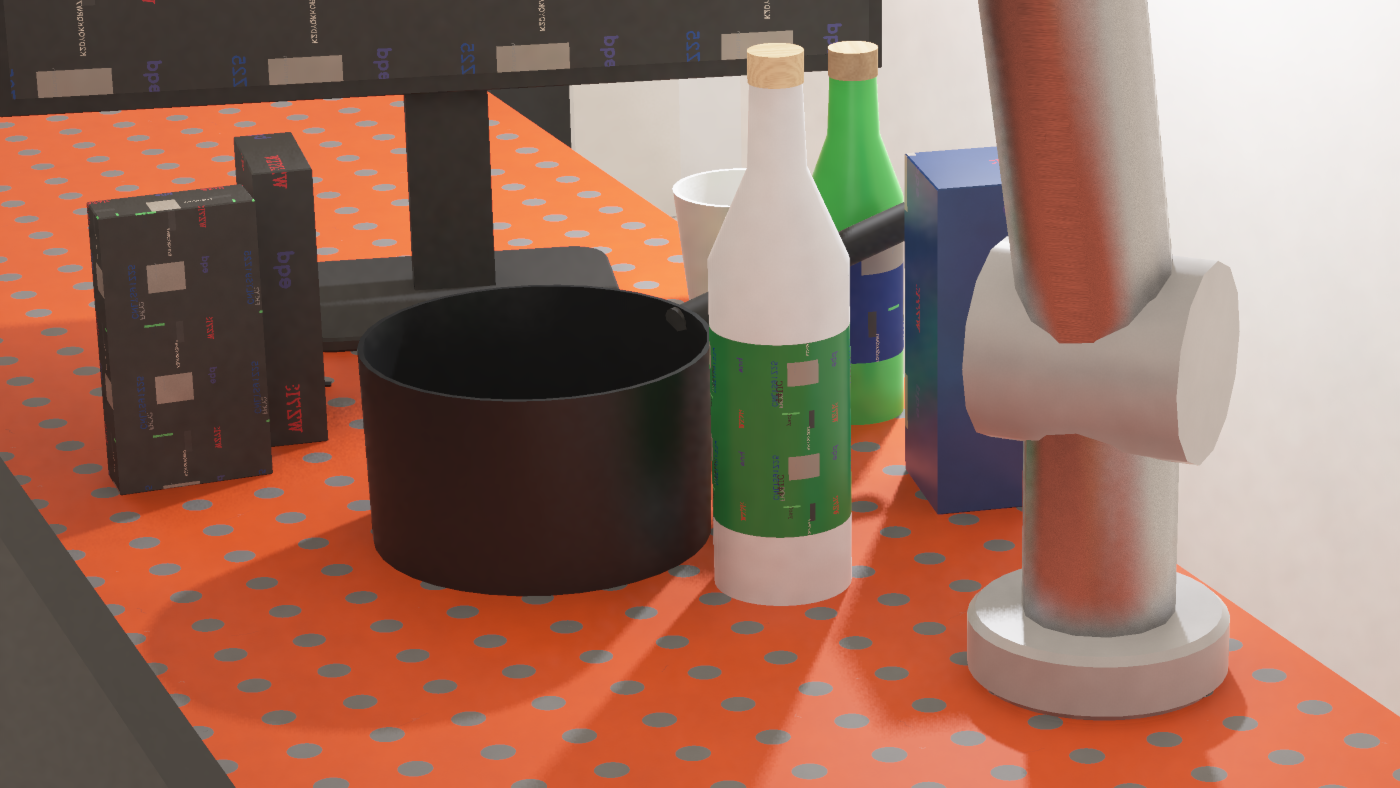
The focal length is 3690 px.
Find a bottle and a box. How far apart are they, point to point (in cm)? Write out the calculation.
Bottle: pixel (780, 362), depth: about 195.8 cm
Box: pixel (180, 338), depth: about 216.2 cm
Offset in the image plane: about 34.7 cm
Depth offset = 216.2 - 195.8 = 20.4 cm
Total distance = sqrt(offset in the image plane^2 + depth offset^2) = sqrt(34.7^2 + 20.4^2) = 40.3 cm
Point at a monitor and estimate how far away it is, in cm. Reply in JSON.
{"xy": [415, 65], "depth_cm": 243.9}
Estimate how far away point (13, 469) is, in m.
2.226
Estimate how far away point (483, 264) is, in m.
2.502
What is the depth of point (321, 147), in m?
2.872
